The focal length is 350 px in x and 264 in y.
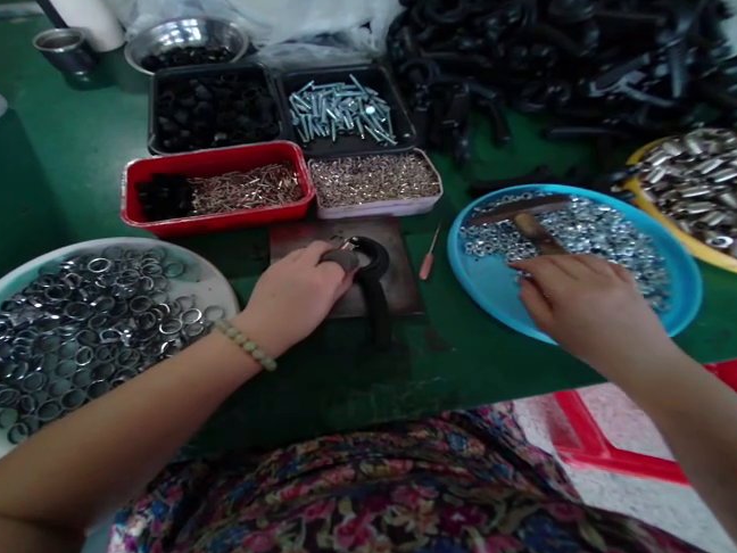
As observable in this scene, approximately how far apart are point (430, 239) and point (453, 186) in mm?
110

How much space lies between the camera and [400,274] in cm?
38.9

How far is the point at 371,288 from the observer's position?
36.5 centimetres

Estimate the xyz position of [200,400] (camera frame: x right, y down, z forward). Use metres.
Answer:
(-0.120, 0.116, 0.247)

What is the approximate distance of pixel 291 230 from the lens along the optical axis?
1.258ft

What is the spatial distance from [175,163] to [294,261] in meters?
0.227

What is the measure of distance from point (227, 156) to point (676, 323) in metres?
0.521

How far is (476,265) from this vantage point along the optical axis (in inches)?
16.39

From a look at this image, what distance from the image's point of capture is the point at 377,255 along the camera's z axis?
37.0 cm

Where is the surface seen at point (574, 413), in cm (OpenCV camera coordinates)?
(49.3, 43.6, 102.2)

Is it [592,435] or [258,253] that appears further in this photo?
[592,435]

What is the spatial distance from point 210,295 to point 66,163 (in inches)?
13.57

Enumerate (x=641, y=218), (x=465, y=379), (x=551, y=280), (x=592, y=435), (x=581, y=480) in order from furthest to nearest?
(x=581, y=480) > (x=592, y=435) > (x=641, y=218) > (x=465, y=379) > (x=551, y=280)

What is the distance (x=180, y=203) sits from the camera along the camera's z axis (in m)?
0.370

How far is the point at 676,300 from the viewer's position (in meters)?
0.423

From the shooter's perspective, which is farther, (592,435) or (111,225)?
(592,435)

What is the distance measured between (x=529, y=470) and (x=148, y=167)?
576mm

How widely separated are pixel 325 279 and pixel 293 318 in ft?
0.159

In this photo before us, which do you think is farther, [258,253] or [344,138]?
[344,138]

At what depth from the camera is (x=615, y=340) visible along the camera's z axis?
29.0 cm

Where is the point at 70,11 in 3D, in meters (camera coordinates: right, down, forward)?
(-0.491, -0.583, 0.437)

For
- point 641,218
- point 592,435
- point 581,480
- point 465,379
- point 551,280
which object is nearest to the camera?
point 551,280

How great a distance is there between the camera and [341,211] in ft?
1.290
